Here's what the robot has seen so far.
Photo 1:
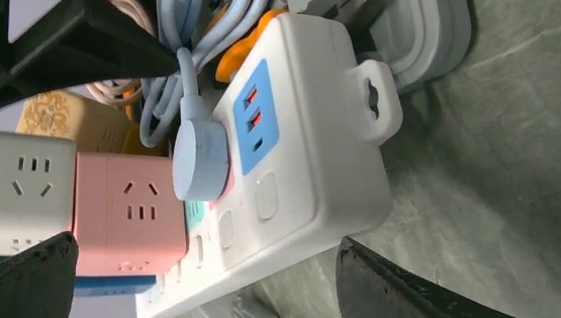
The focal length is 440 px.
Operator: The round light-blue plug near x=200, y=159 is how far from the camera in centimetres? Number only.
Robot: 18.7
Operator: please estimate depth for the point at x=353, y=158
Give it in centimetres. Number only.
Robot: 14.2
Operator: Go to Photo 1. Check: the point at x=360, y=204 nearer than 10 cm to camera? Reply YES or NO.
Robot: NO.
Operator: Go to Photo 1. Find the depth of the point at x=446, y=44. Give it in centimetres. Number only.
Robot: 14.5
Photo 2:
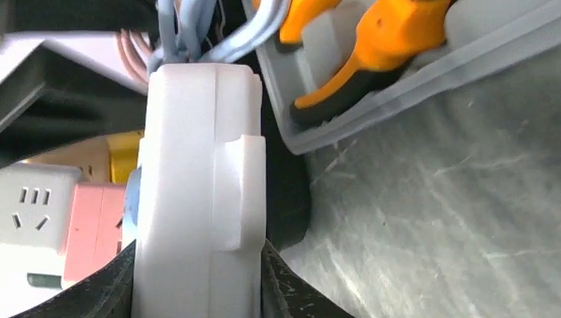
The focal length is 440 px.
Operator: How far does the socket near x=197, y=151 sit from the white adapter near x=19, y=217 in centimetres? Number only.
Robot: 16.7
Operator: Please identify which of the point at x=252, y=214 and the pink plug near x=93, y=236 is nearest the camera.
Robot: point at x=252, y=214
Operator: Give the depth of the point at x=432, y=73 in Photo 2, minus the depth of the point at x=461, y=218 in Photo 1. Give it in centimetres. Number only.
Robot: -2.4
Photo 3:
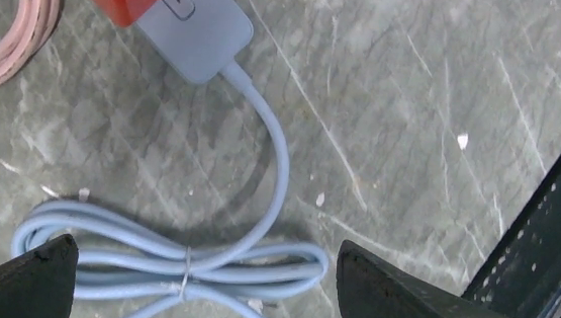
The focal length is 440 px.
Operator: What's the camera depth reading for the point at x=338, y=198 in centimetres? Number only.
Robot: 28.5
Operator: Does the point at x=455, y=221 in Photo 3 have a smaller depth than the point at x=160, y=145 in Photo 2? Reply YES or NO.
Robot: NO.
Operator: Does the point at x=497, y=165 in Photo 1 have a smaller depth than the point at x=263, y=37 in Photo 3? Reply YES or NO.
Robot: YES.
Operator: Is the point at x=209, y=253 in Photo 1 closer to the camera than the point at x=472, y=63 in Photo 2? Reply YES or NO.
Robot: NO.
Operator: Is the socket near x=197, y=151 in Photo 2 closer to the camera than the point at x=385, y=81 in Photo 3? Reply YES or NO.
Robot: YES.
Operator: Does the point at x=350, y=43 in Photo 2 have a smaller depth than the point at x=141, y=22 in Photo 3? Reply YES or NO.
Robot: YES.
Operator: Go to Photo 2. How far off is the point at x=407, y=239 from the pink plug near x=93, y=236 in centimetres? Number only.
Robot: 15.7
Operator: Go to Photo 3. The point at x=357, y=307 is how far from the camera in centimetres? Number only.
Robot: 12.4
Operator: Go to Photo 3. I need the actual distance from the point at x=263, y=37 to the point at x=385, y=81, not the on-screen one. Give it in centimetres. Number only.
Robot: 8.3
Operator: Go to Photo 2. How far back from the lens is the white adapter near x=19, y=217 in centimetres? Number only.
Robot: 21.8
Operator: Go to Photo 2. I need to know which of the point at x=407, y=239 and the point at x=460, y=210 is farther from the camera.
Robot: point at x=407, y=239
